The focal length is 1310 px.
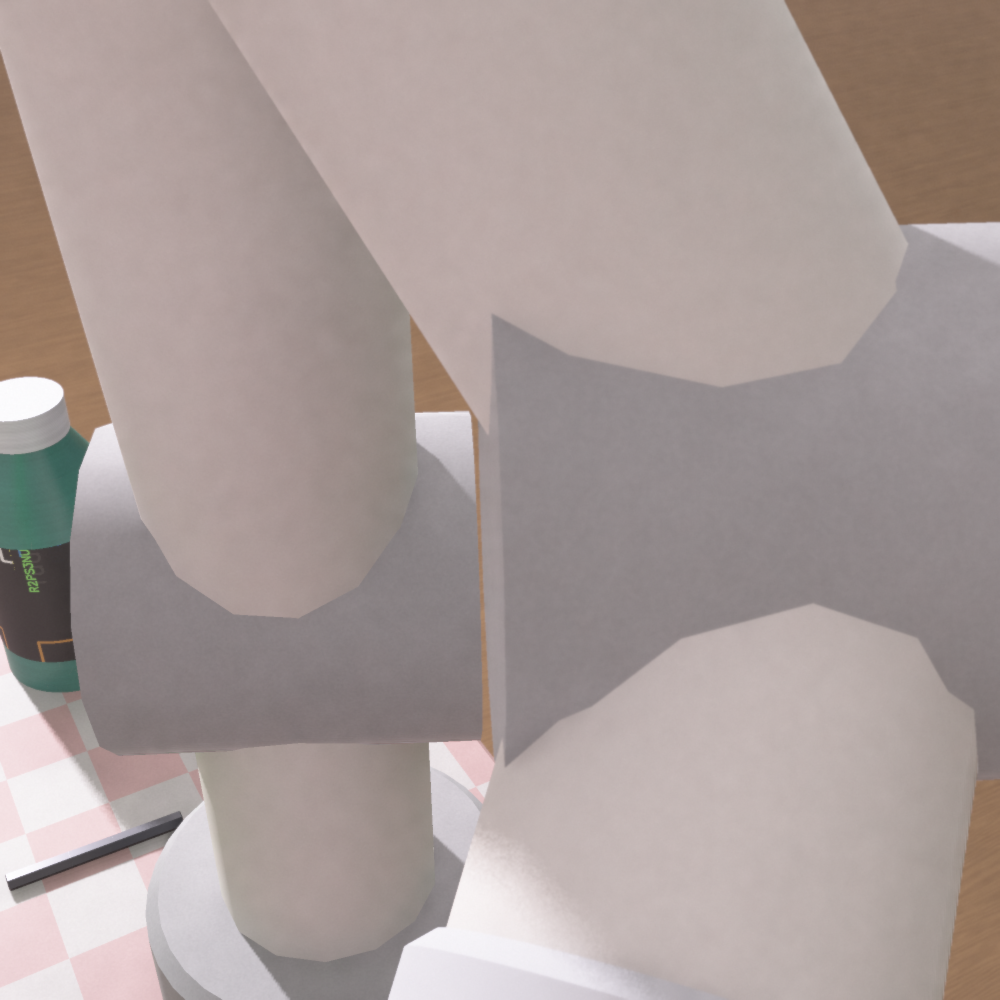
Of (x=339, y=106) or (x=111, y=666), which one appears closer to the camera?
(x=339, y=106)

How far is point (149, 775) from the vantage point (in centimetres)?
45.6

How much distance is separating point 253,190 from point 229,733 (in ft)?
0.459

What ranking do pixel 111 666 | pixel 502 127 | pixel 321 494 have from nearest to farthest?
pixel 502 127
pixel 321 494
pixel 111 666

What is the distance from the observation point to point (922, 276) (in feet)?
0.531

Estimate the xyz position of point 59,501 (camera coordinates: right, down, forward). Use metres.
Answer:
(-0.151, 0.001, 0.450)

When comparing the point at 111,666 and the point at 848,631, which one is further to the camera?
the point at 111,666

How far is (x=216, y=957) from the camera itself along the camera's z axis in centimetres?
35.3

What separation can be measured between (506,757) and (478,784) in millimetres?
297

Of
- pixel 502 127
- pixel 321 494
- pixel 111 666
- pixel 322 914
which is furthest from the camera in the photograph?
pixel 322 914

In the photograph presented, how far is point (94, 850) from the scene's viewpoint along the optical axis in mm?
422

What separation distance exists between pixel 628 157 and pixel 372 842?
23.1 cm

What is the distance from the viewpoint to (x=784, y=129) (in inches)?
5.96

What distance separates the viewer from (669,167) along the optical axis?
0.146m

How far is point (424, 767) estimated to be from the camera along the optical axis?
34.3 cm

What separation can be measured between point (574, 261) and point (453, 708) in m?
0.162

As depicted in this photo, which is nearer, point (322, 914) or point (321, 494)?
point (321, 494)

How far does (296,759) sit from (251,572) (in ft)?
0.206

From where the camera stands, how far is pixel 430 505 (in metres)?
0.284

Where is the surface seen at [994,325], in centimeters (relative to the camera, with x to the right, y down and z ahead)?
(5.9, -2.1, 15.8)

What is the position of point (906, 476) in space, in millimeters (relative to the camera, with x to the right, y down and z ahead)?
(47, -3, 151)

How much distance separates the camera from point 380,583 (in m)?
0.280
